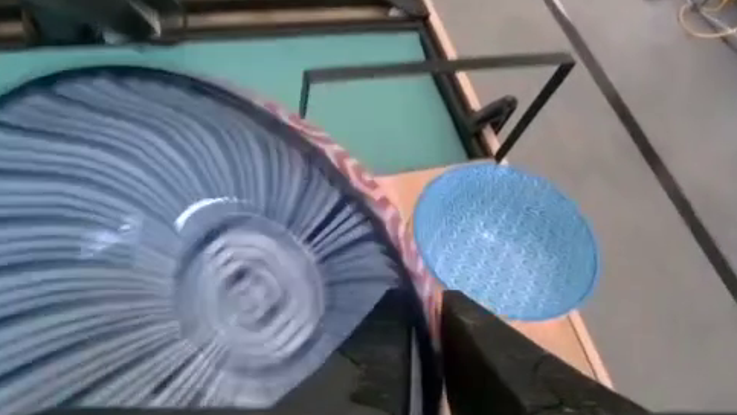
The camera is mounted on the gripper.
Point [86, 84] and point [75, 26]: which one is nearer to the camera?
Point [86, 84]

Point [257, 250] and point [662, 365]: which one is nearer to the camera?
Point [257, 250]

Point [70, 351] and point [638, 22]: which one is nearer to the camera?
Point [70, 351]

